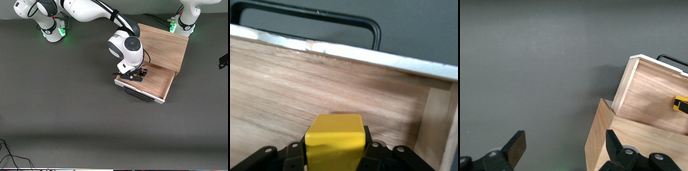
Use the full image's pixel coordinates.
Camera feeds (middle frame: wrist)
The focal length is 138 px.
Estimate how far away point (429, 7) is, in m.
0.24
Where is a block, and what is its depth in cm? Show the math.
Position in the image: (335, 140)
Opposite edges: (305, 142), (365, 142)
Apparent span = 365 − 305 = 60 px
Actual span ≈ 4.9 cm
Depth = focal length × actual span / apparent span = 138 × 4.9 / 60 = 11.3 cm
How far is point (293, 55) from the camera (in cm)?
17.3
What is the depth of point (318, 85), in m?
0.17
